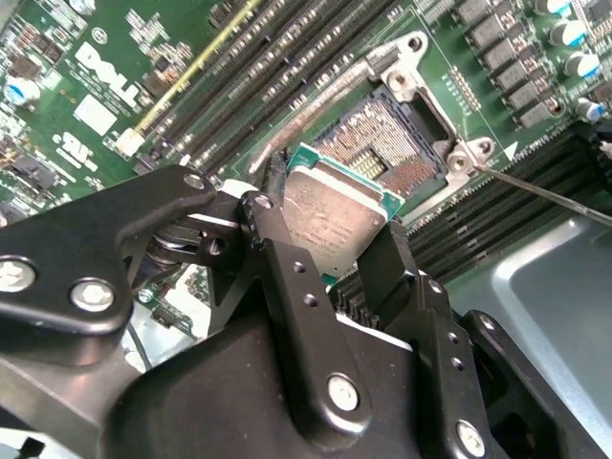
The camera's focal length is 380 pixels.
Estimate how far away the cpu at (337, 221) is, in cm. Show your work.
Real size: about 3.9 cm
Edge pixels: (285, 191), (371, 241)
Apparent size = sqrt((371 - 285)^2 + (241 - 191)^2) = 99 px
Distance from the camera = focal length * real size / apparent size = 380 * 3.9 / 99 = 15.0 cm
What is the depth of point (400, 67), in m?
0.14
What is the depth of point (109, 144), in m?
0.16
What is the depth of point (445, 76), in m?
0.15
